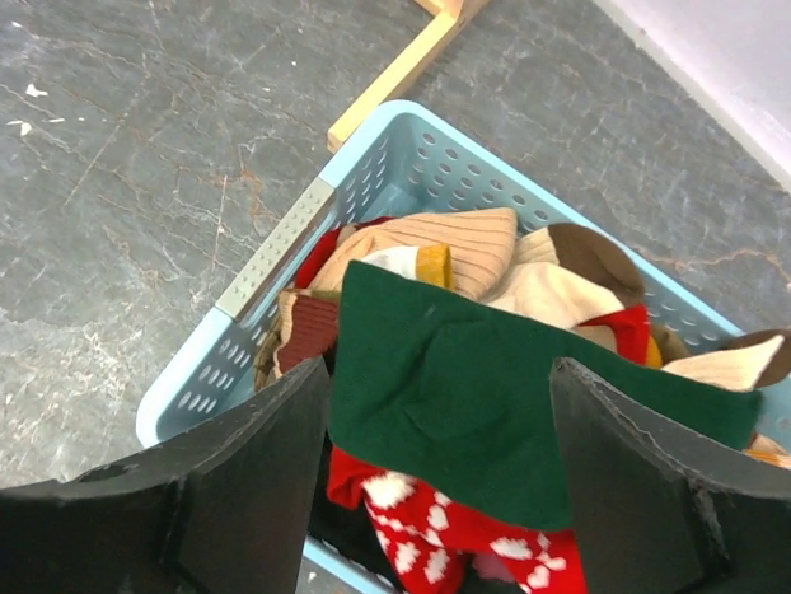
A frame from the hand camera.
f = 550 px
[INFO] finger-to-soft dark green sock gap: 6.8 cm
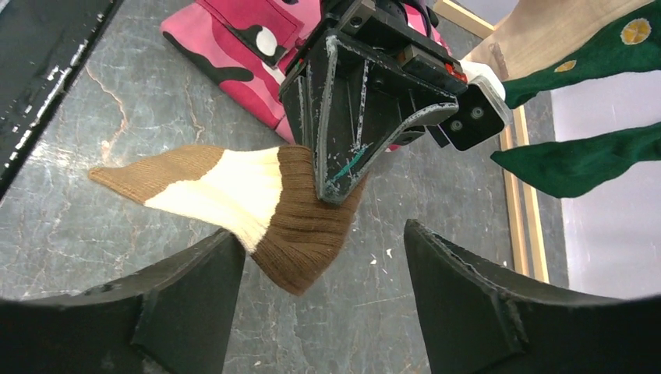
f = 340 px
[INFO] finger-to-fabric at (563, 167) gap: 21.3 cm
